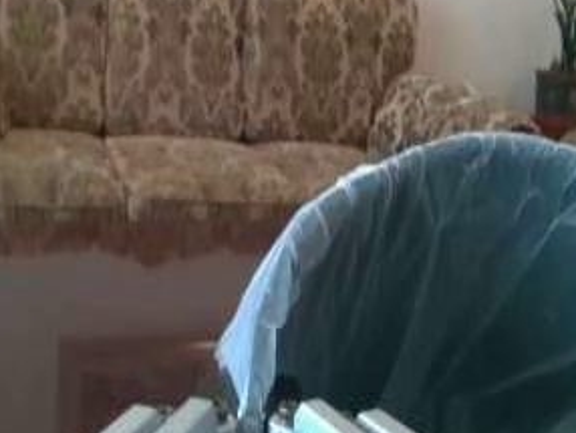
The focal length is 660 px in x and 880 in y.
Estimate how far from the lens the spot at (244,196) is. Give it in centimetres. 194.1 cm
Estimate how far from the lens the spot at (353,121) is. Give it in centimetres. 267.6 cm
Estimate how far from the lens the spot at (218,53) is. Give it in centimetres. 245.9 cm
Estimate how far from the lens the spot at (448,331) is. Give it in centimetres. 33.0 cm
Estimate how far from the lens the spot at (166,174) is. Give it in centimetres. 193.5 cm
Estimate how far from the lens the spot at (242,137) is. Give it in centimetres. 252.0 cm
